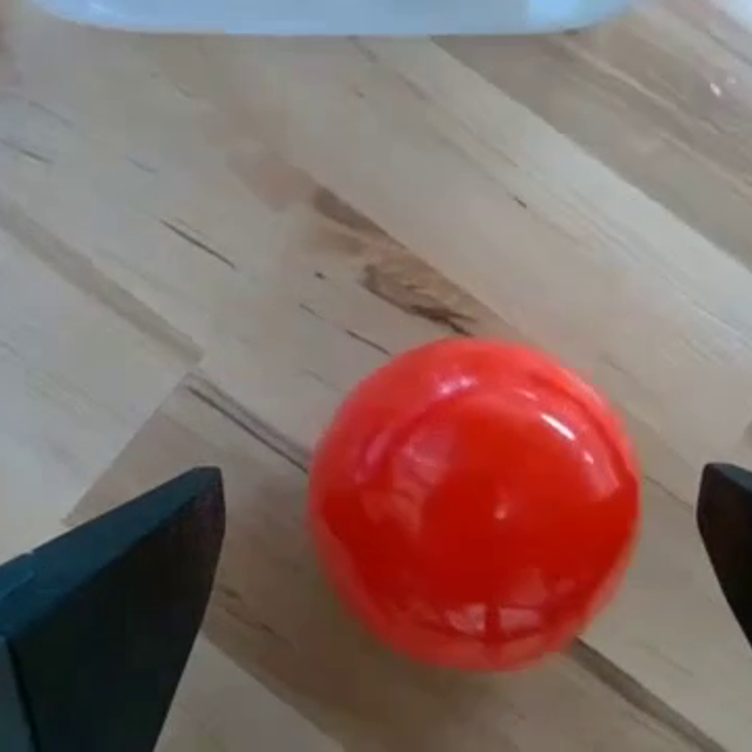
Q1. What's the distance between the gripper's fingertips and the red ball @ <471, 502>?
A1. Around 1.3 cm, I'd say.

